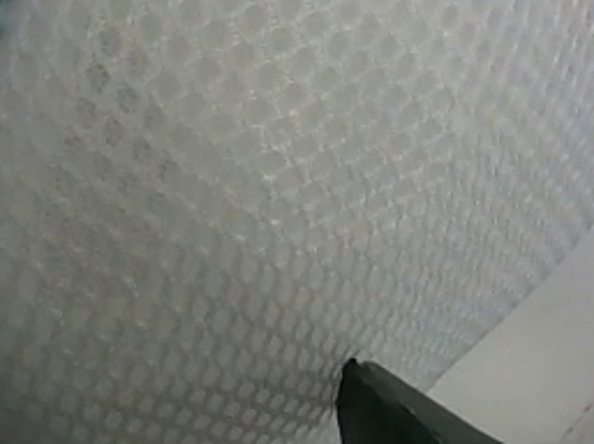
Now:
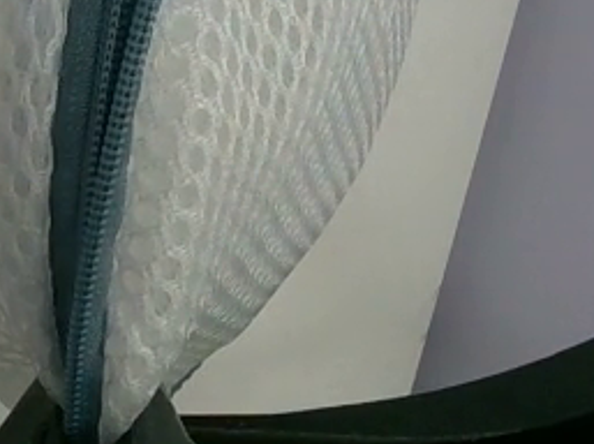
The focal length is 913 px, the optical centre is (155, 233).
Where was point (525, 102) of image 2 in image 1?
out of view
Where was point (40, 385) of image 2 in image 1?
on the gripper
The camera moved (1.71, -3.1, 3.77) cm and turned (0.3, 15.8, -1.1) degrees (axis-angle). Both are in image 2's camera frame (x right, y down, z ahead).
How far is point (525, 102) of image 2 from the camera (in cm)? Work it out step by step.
Match in image 1: out of view, so can't triangulate
Estimated depth: about 71.3 cm
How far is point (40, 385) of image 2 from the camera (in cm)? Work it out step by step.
Match in image 1: it moves with the camera, so can't triangulate
Estimated depth: about 12.9 cm
